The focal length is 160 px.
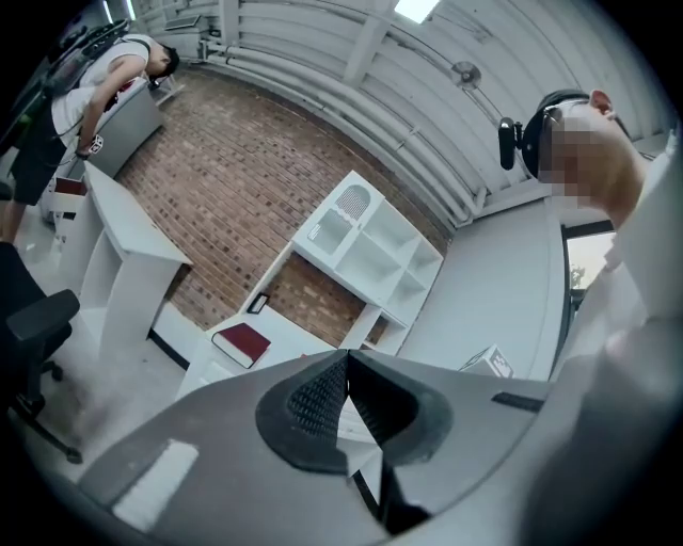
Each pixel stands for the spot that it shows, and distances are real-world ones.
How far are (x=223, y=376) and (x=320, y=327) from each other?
816 mm

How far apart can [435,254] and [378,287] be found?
561mm

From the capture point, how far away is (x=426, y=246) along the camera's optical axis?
1.208 metres

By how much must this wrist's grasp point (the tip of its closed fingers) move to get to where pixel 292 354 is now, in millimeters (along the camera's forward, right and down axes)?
(674, -280, 392)

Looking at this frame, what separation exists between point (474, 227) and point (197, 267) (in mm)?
2640

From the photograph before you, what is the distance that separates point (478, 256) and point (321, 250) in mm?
1433

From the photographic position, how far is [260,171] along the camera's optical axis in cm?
113.3

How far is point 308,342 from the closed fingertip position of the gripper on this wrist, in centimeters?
111.7

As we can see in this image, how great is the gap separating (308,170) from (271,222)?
577 millimetres

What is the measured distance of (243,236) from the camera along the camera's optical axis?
1.080 metres

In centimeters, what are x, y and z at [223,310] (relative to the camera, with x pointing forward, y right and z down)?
(100.4, -87.8, 29.0)

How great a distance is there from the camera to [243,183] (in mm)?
1088

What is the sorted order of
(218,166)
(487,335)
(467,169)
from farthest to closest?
(467,169), (218,166), (487,335)

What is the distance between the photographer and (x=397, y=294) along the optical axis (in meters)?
1.337

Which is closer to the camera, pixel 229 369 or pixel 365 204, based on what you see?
pixel 229 369

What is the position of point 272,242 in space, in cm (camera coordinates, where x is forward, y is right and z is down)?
(114.5, -53.5, -21.6)

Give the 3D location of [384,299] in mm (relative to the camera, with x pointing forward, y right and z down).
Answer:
(1067, 276, 189)

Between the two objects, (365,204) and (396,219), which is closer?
(365,204)

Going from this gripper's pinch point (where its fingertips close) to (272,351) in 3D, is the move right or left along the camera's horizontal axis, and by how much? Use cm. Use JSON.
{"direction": "left", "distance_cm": 34.1}

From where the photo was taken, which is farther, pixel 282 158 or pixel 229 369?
pixel 282 158

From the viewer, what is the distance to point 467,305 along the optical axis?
3.577ft

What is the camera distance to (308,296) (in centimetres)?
120.1

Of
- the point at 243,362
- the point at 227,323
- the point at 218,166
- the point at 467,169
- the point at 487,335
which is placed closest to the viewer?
the point at 243,362

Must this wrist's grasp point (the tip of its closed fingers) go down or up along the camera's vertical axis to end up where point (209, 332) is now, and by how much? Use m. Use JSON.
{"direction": "down", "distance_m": 0.162}

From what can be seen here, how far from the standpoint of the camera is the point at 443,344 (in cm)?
106.2

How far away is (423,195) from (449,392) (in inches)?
77.15

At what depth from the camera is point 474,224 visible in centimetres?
151.7
